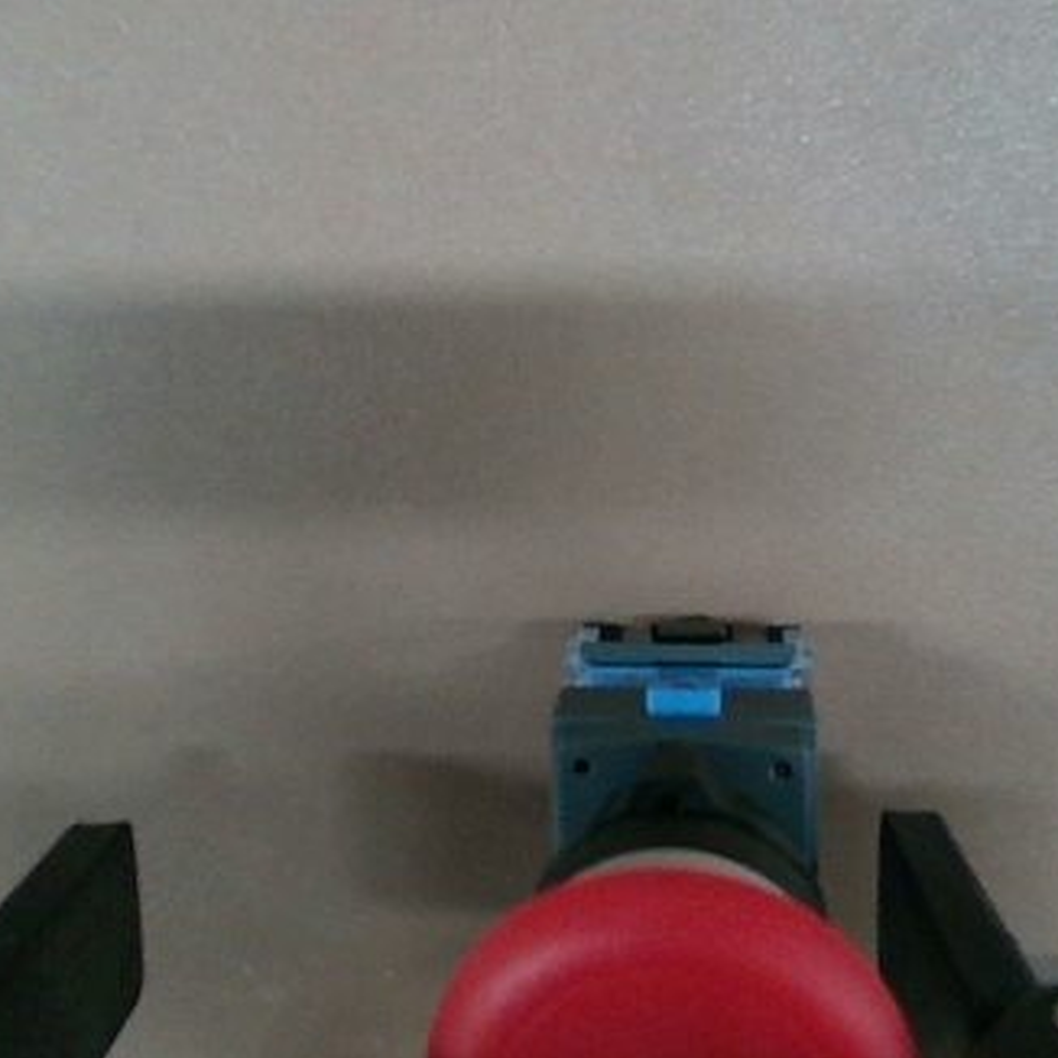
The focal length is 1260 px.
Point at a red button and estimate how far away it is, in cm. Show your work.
Pixel: (644, 1004)
Endpoints: (446, 1002), (894, 1002)
Span in the image = 894 - 446 = 448 px
Physical span ≈ 3.8 cm
Distance = focal length · physical span / span in the image = 1260 · 3.8 / 448 = 10.7 cm
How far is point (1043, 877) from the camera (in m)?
0.175
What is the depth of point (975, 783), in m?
0.174
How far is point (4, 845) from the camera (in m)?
0.188
